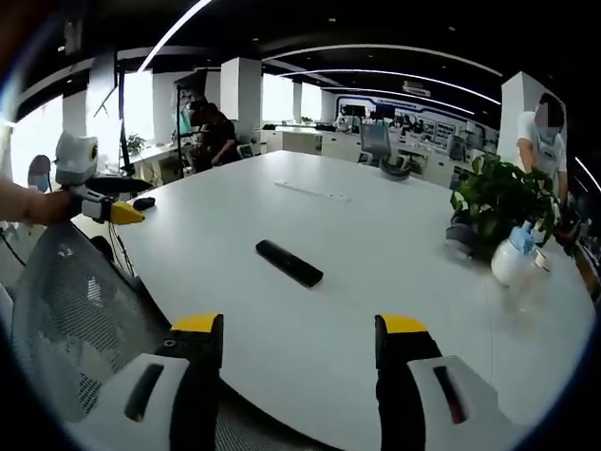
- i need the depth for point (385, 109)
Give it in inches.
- Somewhere near 188.9 inches.
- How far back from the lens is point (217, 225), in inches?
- About 19.4 inches.
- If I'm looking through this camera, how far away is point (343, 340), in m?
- That's 0.242 metres.
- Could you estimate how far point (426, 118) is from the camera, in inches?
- Maybe 174.1 inches.
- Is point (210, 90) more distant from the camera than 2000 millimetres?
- yep
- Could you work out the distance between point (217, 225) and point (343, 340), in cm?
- Roughly 40.6 centimetres.
